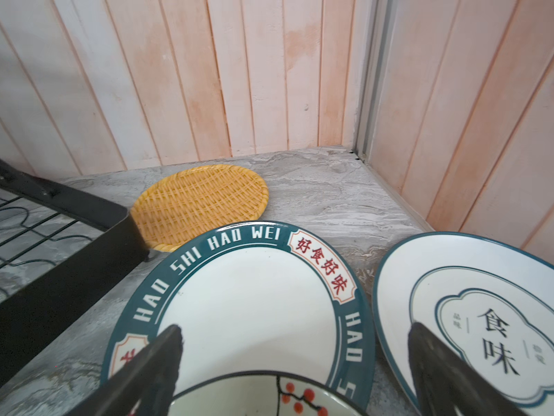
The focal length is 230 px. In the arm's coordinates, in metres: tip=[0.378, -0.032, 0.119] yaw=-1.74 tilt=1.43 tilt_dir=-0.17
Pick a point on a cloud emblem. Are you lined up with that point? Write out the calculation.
Cloud emblem: pixel (499, 324)
Where the gripper would land, going straight down: (294, 400)
Gap right in the picture ≈ 0.176 m
Gap up in the picture ≈ 0.057 m
Picture right, in the arm's axes = (cos(yaw), sin(yaw)) = (cos(-1.74), sin(-1.74)) = (-0.168, -0.986)
Picture up, in the arm's axes = (-sin(yaw), cos(yaw)) = (0.986, -0.168)
Move = gap right × picture right + gap up × picture up = 0.176 × (-0.168, -0.986) + 0.057 × (0.986, -0.168) = (0.027, -0.183) m
Target = tip + move = (0.378, -0.032) + (0.027, -0.183) = (0.405, -0.215) m
Length of the move = √(0.027² + (-0.183)²) = 0.185 m
Lined up (within 0.02 m)? 0.185 ≥ 0.02, so no
